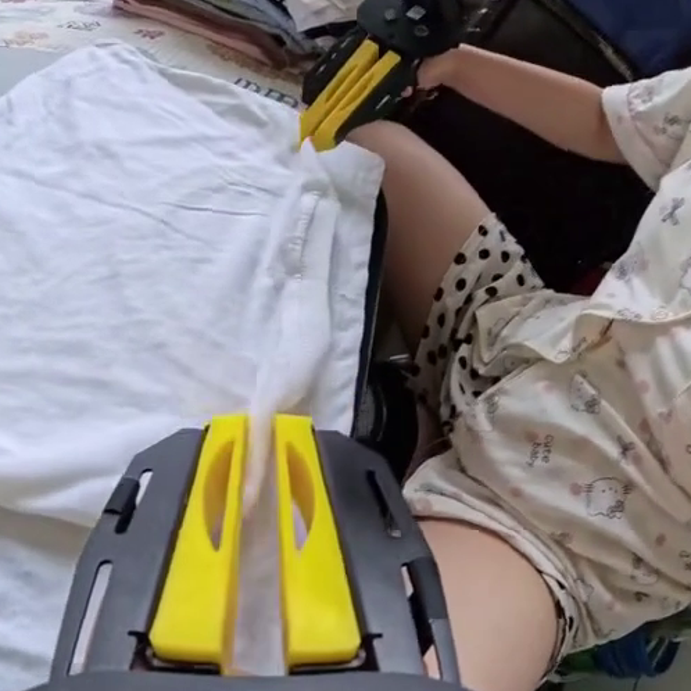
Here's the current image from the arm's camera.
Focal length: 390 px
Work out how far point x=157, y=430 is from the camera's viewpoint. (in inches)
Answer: 10.2 in
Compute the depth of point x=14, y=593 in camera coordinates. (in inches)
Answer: 5.8 in
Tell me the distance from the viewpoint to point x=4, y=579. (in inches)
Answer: 5.8 in
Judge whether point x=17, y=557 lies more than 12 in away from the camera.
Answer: no
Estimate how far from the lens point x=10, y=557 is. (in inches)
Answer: 6.2 in
